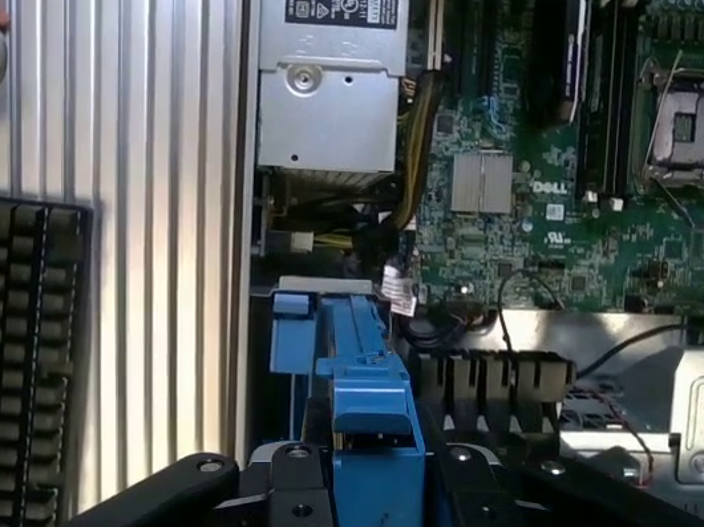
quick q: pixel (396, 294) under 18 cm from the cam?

No.

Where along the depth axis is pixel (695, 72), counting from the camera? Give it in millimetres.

Around 399 mm.

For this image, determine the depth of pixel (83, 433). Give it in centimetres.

Around 40.8 cm.

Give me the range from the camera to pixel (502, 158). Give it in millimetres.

Around 385 mm.

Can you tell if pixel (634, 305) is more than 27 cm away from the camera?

Yes.

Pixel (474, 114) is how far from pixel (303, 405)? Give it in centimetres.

Around 24.4 cm.

